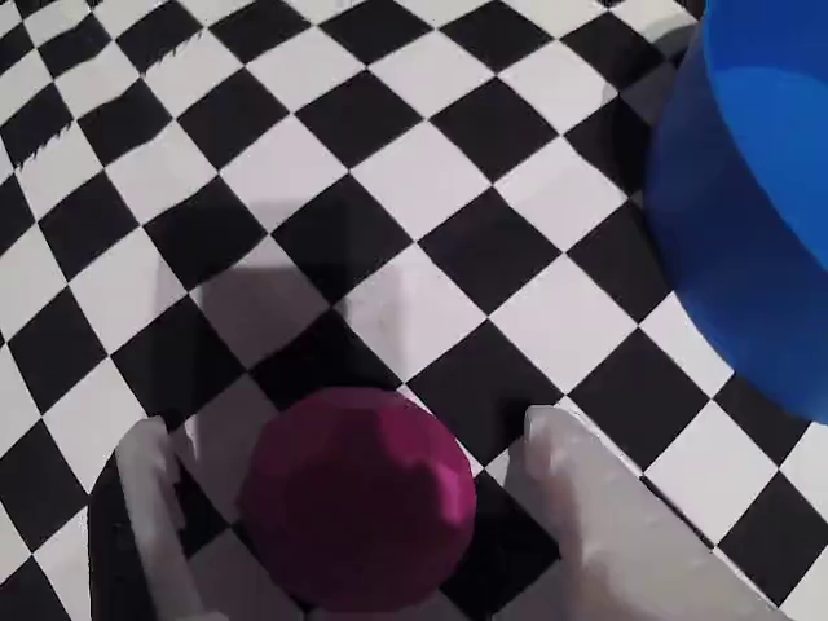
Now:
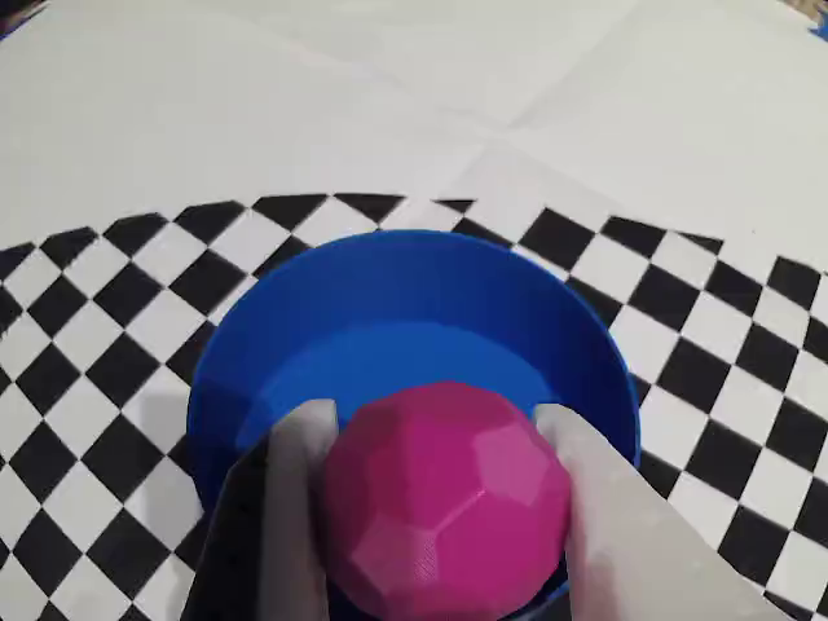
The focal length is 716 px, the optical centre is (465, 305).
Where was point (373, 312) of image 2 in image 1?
[792, 56]
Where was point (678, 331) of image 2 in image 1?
out of view
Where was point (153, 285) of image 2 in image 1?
out of view
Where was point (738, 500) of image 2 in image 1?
out of view
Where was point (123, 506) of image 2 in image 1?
[492, 185]
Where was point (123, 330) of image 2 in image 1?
out of view
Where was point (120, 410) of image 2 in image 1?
[494, 74]
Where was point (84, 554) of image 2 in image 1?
[415, 242]
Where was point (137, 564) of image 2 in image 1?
[507, 264]
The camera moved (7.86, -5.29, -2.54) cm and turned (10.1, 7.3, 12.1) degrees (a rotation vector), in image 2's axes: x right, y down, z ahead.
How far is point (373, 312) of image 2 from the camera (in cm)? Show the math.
Same point in image 1: (792, 56)
Lens distortion: too large to triangulate
Depth ≈ 20.2 cm
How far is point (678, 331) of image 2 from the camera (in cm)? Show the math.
Same point in image 1: out of view, so can't triangulate
Depth ≈ 21.2 cm
